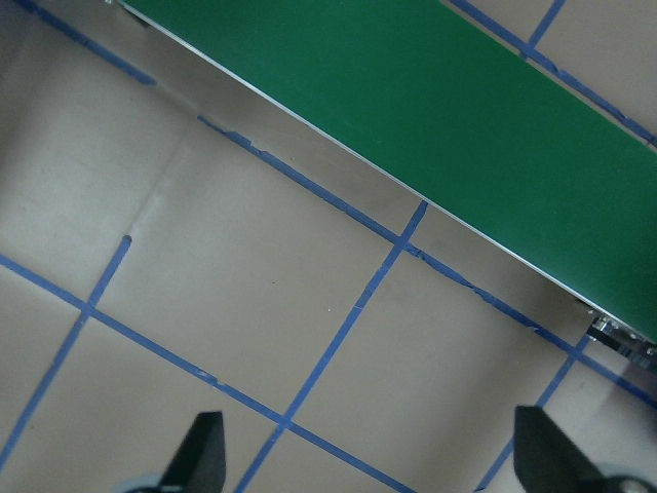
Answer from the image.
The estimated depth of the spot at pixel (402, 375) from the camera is 535 mm.
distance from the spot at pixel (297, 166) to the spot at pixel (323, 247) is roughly 89 mm
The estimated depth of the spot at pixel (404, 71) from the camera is 421 mm.
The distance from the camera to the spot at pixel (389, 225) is 512 mm.
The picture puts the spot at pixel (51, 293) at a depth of 508 mm.
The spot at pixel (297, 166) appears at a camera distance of 500 mm.
